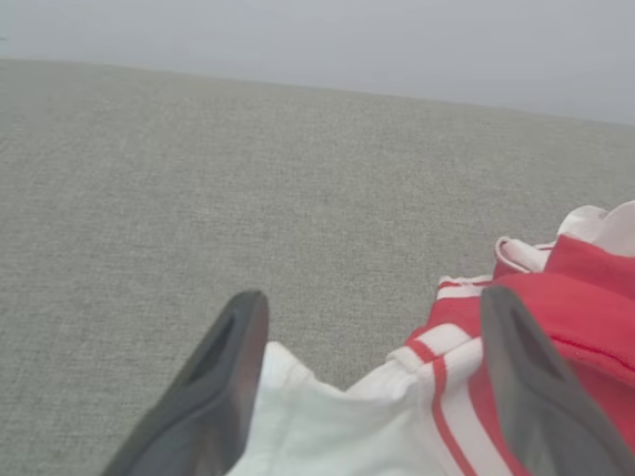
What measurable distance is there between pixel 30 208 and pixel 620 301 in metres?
0.273

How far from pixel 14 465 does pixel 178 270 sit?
100 millimetres

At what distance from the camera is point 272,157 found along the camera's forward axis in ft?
1.127

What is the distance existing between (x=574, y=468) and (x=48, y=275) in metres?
0.245

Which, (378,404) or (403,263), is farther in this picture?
(403,263)

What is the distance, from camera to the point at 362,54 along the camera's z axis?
0.611m

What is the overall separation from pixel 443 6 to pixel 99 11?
359mm

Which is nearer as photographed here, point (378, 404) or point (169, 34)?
point (378, 404)

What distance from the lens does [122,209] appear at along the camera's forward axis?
29.4 cm

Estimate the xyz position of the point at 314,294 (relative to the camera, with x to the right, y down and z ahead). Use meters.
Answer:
(-0.001, 0.026, 0.252)

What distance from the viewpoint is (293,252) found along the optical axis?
0.274 meters

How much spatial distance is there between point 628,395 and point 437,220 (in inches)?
6.84

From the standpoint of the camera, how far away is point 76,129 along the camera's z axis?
14.10 inches

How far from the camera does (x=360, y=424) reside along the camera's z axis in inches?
6.18

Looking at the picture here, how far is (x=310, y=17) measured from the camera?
1.944ft

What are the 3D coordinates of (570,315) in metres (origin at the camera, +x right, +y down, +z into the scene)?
(0.071, 0.022, 0.143)

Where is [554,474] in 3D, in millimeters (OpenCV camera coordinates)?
(31, 31, 66)

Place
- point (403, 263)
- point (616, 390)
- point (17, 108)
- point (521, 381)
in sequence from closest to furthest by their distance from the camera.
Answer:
1. point (521, 381)
2. point (616, 390)
3. point (403, 263)
4. point (17, 108)

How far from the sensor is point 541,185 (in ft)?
1.107

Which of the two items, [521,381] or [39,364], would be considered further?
[39,364]

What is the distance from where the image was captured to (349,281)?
0.259m

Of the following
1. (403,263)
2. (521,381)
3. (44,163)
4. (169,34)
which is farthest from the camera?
(169,34)

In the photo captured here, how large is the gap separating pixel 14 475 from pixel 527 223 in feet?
0.860
